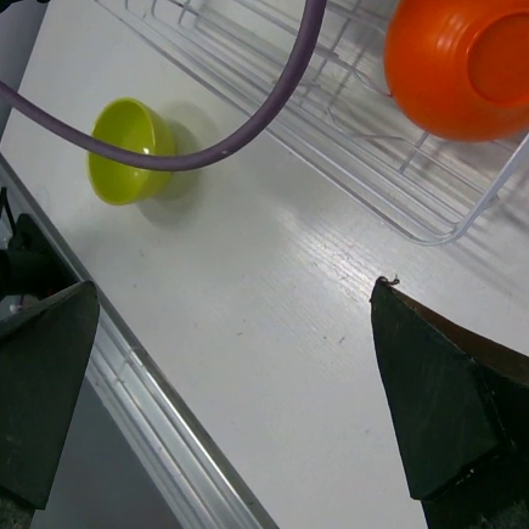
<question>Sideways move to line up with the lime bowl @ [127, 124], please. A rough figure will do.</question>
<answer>I'd say 132 millimeters left.</answer>
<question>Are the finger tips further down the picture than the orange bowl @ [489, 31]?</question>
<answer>Yes.</answer>
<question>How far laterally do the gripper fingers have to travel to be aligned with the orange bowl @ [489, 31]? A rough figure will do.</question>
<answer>Maybe 122 millimeters right.</answer>
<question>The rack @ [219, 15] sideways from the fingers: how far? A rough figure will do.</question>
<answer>Approximately 29 millimeters left.</answer>
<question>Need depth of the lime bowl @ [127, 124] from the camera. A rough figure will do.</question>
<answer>Roughly 527 millimeters from the viewpoint.</answer>
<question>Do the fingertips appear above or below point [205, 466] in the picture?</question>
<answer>The fingertips appear above point [205, 466] in the picture.</answer>
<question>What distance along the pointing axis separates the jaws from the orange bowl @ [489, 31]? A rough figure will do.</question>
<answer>Roughly 145 millimeters ahead of the tips.</answer>
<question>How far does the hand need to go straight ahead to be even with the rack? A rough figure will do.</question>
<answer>The rack is 409 millimeters ahead.</answer>
